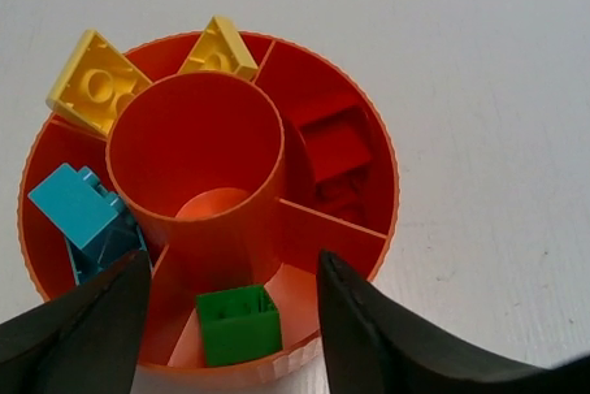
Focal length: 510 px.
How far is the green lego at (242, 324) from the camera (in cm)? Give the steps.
Actual size: about 3.2 cm
Edges: (198, 332), (279, 318)
Size in the image = sqrt((279 - 198)^2 + (332 - 318)^2) = 82 px
Distance from the camera = focal length * actual size / size in the image = 510 * 3.2 / 82 = 19.9 cm
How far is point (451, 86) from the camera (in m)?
0.324
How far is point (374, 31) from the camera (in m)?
0.347
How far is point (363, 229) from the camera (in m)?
0.183
